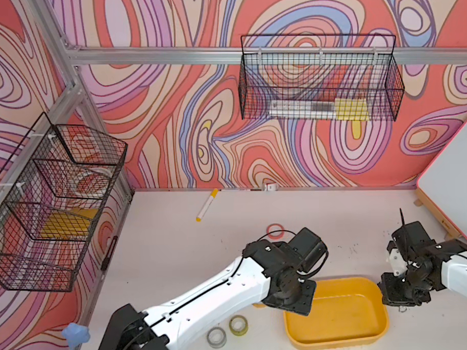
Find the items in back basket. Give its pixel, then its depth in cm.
(281, 108), 83.3 cm
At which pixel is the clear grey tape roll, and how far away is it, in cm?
(216, 336), 90.7 cm
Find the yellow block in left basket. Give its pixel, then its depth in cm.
(65, 222), 72.4 cm
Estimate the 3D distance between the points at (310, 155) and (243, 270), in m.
0.689
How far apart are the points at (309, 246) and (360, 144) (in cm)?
59.9
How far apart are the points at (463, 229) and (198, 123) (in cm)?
81.4
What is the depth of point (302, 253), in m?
0.642
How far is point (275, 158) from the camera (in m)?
1.180
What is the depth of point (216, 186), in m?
1.240
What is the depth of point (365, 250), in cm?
107.6
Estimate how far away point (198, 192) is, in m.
1.251
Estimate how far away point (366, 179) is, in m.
1.239
